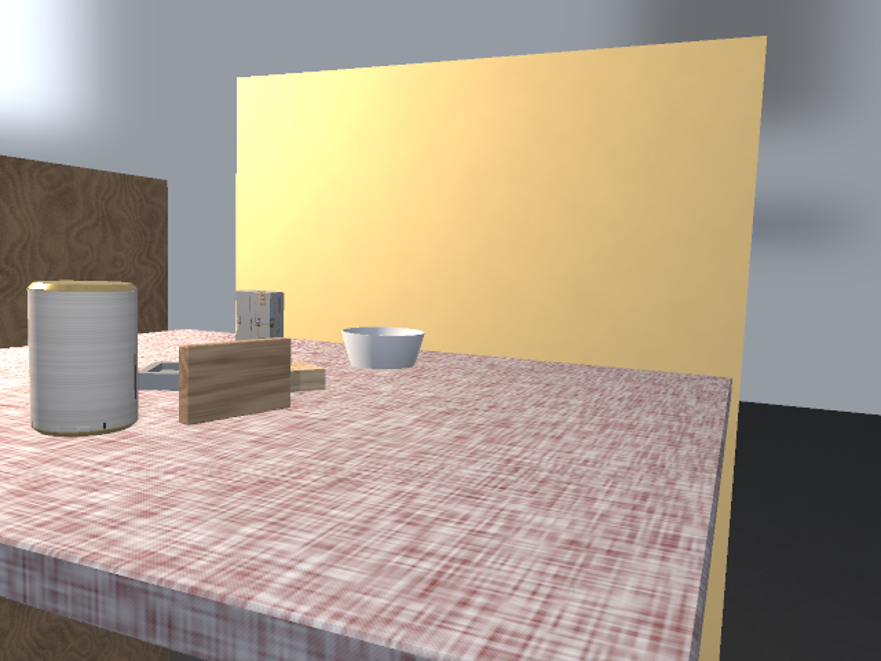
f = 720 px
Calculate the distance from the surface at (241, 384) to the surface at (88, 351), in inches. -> 5
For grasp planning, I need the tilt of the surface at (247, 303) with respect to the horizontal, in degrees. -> 90
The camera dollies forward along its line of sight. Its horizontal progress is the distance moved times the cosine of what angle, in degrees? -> 6
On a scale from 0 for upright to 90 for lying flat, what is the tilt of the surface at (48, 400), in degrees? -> 0
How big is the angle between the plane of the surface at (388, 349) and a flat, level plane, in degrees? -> 74
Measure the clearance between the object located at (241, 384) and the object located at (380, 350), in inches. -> 9
